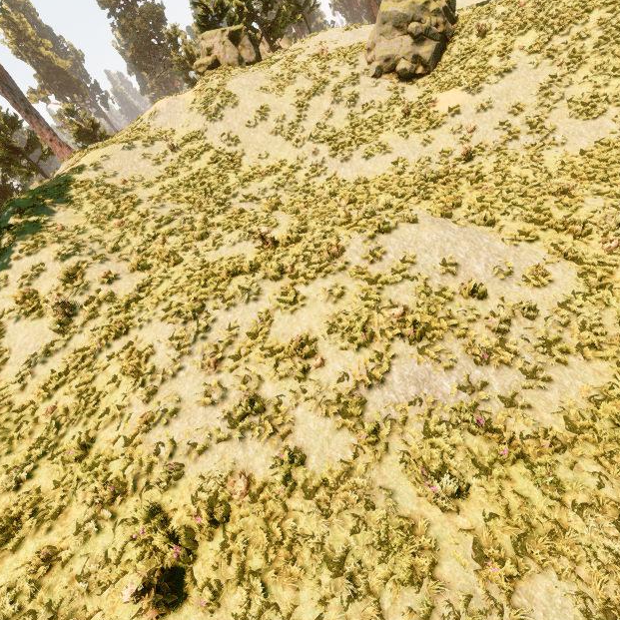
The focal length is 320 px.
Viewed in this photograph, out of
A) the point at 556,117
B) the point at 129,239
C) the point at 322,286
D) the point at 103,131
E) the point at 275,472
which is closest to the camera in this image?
the point at 275,472

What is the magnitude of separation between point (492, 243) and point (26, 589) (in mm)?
13096

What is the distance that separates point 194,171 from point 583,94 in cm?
1802

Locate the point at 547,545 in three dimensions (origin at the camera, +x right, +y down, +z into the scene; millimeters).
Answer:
(3561, 3529, 4750)

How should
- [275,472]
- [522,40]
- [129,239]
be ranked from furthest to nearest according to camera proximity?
[522,40] → [129,239] → [275,472]

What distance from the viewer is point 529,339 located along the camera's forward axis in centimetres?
771

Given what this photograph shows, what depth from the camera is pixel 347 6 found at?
251 feet

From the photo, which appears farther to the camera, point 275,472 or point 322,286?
point 322,286

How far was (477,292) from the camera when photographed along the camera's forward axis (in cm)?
853

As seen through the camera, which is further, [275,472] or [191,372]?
[191,372]

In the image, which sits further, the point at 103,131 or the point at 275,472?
the point at 103,131

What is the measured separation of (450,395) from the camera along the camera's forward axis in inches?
268

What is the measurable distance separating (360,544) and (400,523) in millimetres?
730

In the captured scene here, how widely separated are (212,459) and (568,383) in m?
7.83

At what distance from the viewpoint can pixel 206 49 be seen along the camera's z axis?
67.1ft

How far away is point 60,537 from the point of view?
5906mm

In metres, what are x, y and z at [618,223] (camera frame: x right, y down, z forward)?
(9.43, -2.65, 9.69)

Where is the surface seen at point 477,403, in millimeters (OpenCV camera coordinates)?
(3493, 1954, 6617)

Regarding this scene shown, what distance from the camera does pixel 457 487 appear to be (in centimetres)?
507

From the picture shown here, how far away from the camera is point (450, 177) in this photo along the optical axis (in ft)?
40.6

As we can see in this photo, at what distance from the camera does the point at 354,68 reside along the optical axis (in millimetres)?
18065

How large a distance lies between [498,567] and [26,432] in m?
10.2

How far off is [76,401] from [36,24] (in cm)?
11429
